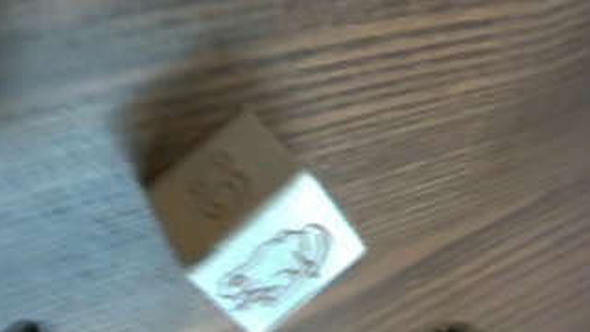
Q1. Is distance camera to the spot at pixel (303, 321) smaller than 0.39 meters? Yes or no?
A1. yes

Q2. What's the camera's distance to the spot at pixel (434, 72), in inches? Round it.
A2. 6 inches

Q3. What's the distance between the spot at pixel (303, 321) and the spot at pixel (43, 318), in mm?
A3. 79 millimeters

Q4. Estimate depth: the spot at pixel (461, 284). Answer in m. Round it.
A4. 0.22 meters

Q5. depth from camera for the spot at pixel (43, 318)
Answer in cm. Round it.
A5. 14 centimeters

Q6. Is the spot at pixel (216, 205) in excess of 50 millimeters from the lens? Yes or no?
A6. yes

